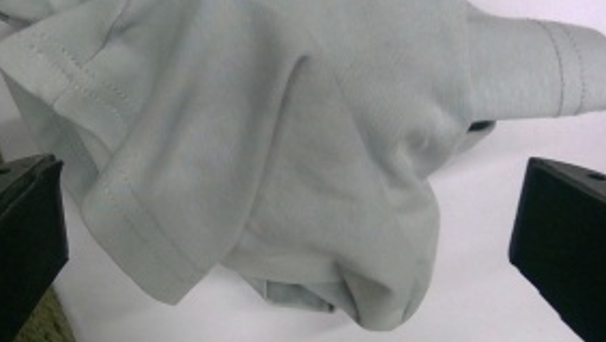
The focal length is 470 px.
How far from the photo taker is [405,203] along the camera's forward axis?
0.164m

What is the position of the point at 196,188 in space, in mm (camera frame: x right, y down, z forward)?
(-32, 5, 136)

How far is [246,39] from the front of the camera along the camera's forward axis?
12.6 centimetres

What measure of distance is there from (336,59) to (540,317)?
21.0cm

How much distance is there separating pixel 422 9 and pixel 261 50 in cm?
4.7

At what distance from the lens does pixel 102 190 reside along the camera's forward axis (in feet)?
0.418

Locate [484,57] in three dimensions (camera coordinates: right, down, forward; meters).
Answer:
(0.055, -0.035, 0.149)

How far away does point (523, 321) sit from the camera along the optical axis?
0.872 ft

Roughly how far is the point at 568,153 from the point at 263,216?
0.179 meters

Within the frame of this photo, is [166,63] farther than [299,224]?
No

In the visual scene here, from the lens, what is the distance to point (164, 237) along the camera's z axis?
13.9 centimetres

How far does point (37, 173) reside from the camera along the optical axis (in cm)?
8.0

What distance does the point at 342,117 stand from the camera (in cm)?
13.6

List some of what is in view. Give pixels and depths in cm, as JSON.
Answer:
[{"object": "grey garment", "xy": [261, 95], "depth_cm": 12.9}]

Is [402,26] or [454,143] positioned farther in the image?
[454,143]

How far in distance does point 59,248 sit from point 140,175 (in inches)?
1.78

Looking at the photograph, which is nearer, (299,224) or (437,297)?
(299,224)

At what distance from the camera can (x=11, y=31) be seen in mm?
185
